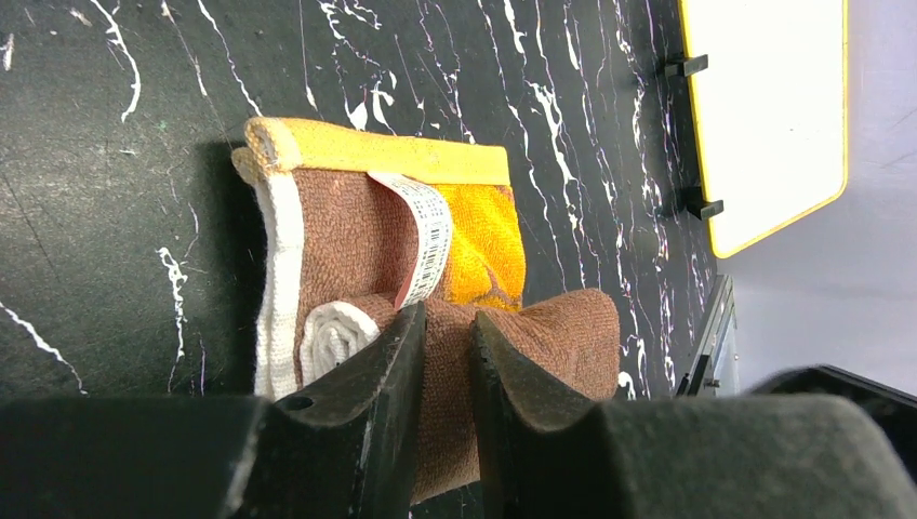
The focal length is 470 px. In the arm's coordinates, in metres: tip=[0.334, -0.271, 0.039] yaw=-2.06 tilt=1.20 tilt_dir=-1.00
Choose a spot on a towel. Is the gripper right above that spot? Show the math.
Towel: at (565, 334)
Where the gripper would land: (443, 322)
Offset right in the image ≈ 0.037 m
Offset up in the image ≈ -0.004 m
Image right, in the arm's axes = (cos(yaw), sin(yaw)) = (cos(-2.06), sin(-2.06)) = (-0.470, -0.883)
Image up, in the arm's axes = (-sin(yaw), cos(yaw)) = (0.883, -0.470)
Move = offset right × image right + offset up × image up = 0.037 × (-0.470, -0.883) + (-0.004) × (0.883, -0.470) = (-0.021, -0.031) m
New position = tip + move = (0.334, -0.271) + (-0.021, -0.031) = (0.313, -0.302) m
Distance to move = √((-0.021)² + (-0.031)²) = 0.037 m
Lined up (within 0.02 m)? 0.037 ≥ 0.02, so no
